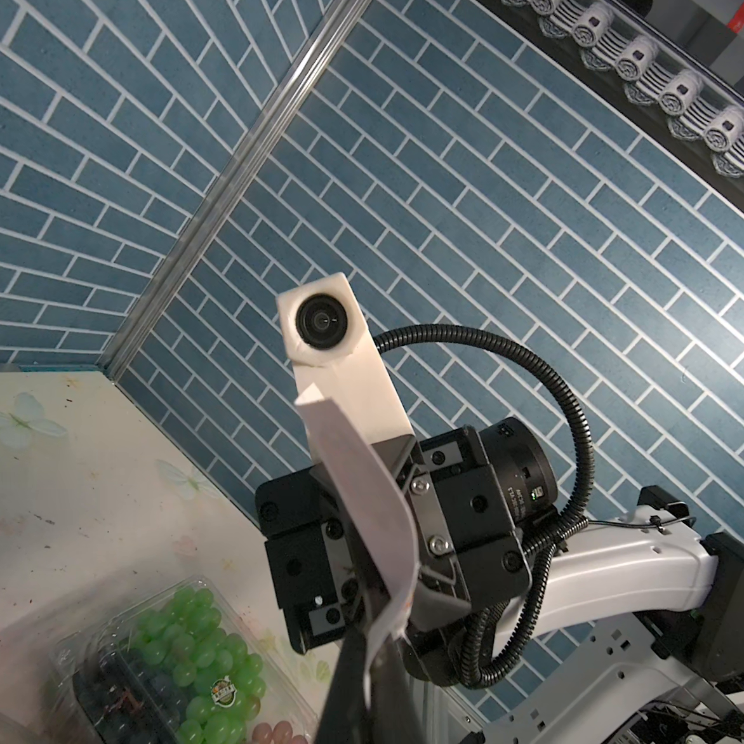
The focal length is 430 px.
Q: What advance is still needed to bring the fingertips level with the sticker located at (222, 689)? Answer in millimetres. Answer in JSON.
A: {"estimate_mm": 141}
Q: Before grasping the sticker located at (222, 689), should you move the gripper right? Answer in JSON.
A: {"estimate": false}
